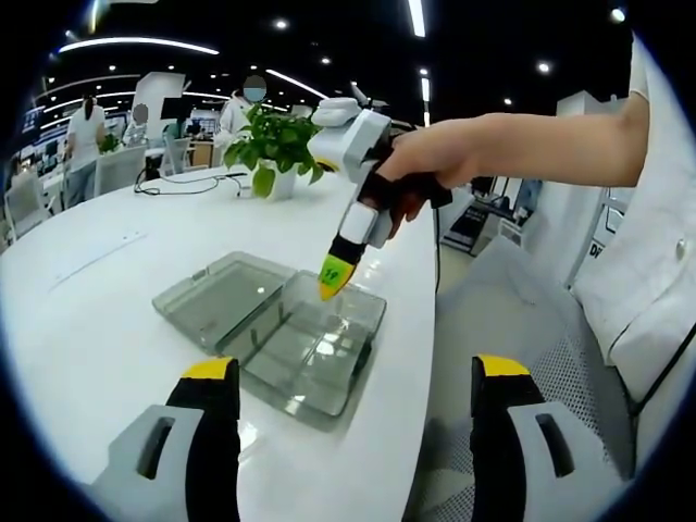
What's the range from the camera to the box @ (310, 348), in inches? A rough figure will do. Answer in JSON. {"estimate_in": 9}
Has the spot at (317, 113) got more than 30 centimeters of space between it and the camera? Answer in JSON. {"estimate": false}
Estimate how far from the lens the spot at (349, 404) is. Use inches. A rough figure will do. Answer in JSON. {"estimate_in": 7}
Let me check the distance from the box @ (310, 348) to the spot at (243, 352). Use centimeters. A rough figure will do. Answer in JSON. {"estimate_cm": 8}
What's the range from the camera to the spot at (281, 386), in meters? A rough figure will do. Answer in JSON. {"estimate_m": 0.19}
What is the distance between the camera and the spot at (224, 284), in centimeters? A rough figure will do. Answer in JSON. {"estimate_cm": 26}
